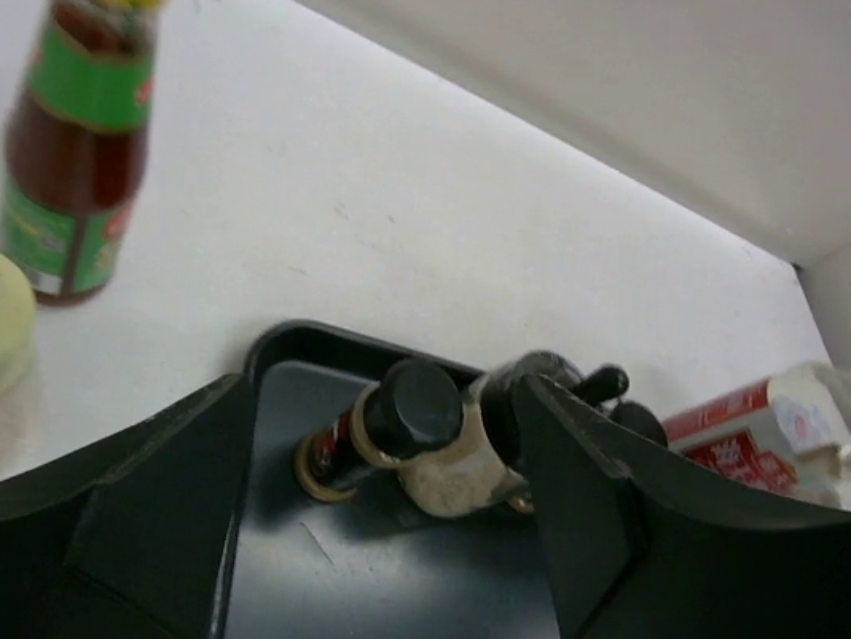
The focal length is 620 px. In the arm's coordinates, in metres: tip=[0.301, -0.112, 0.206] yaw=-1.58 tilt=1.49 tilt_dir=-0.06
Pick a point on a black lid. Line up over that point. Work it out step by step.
Black lid: at (416, 410)
Spot straight below the gripper: (175, 556)
Error right in the picture ≈ 0.065 m
Error up in the picture ≈ 0.047 m
Picture right, in the arm's axes = (cos(yaw), sin(yaw)) = (cos(-1.58), sin(-1.58)) = (-0.009, -1.000)
Picture up, in the arm's axes = (-sin(yaw), cos(yaw)) = (1.000, -0.009)
Move = error right × picture right + error up × picture up = 0.065 × (-0.009, -1.000) + 0.047 × (1.000, -0.009) = (0.046, -0.065) m
Target = tip + move = (0.301, -0.112) + (0.046, -0.065) = (0.347, -0.177) m
Distance to move = √(0.046² + (-0.065)²) = 0.080 m
Lined up before the move (within 0.02 m)? 0.080 ≥ 0.02, so no
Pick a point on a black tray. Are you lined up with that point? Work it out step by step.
Black tray: at (362, 593)
Spot straight below the gripper: (175, 556)
Error right in the picture ≈ 0.098 m
Error up in the picture ≈ -0.006 m
Picture right, in the arm's axes = (cos(yaw), sin(yaw)) = (cos(-1.58), sin(-1.58)) = (-0.009, -1.000)
Picture up, in the arm's axes = (-sin(yaw), cos(yaw)) = (1.000, -0.009)
Move = error right × picture right + error up × picture up = 0.098 × (-0.009, -1.000) + (-0.006) × (1.000, -0.009) = (-0.007, -0.098) m
Target = tip + move = (0.301, -0.112) + (-0.007, -0.098) = (0.294, -0.210) m
Distance to move = √((-0.007)² + (-0.098)²) = 0.098 m
Lined up (within 0.02 m)? 0.098 ≥ 0.02, so no
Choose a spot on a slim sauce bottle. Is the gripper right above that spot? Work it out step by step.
Slim sauce bottle: at (75, 139)
Spot straight below the gripper: (175, 556)
Error right in the picture ≈ -0.088 m
Error up in the picture ≈ 0.107 m
Picture right, in the arm's axes = (cos(yaw), sin(yaw)) = (cos(-1.58), sin(-1.58)) = (-0.009, -1.000)
Picture up, in the arm's axes = (-sin(yaw), cos(yaw)) = (1.000, -0.009)
Move = error right × picture right + error up × picture up = -0.088 × (-0.009, -1.000) + 0.107 × (1.000, -0.009) = (0.108, 0.087) m
Target = tip + move = (0.301, -0.112) + (0.108, 0.087) = (0.409, -0.025) m
Distance to move = √(0.108² + 0.087²) = 0.139 m
Lined up (within 0.02 m)? 0.139 ≥ 0.02, so no
